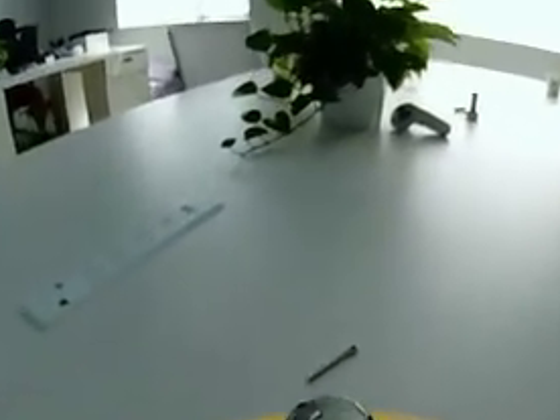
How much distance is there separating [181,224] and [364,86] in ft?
1.57

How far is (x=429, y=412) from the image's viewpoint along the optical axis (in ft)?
0.93

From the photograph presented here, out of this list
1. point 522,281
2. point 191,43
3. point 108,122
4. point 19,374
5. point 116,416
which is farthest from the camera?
point 191,43

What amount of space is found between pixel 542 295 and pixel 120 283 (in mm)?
453

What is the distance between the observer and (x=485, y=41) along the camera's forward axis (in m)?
2.04

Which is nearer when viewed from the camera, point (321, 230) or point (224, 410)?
point (224, 410)

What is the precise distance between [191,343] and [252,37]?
2.170ft

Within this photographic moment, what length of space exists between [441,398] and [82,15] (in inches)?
194.68

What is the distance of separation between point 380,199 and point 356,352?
29.3 centimetres

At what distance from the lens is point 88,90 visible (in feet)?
10.14

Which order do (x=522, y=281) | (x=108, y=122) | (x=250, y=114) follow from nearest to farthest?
1. (x=522, y=281)
2. (x=250, y=114)
3. (x=108, y=122)

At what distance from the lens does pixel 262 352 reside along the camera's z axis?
351 mm

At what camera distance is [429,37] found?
744mm

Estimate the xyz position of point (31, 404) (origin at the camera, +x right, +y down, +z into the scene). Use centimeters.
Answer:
(-21.4, 15.9, 29.3)

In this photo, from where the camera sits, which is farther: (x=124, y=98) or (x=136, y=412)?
(x=124, y=98)

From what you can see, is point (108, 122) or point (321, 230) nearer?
point (321, 230)

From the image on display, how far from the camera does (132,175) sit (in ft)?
2.31

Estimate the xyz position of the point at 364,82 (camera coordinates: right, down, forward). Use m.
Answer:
(0.151, -0.236, 0.757)

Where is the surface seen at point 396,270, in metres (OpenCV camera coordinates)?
(0.124, 0.064, 0.444)

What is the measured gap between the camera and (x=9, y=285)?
44.0 cm

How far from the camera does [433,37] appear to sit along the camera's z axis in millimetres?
741

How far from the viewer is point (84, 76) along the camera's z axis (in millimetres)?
3060

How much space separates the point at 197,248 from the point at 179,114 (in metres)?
0.63
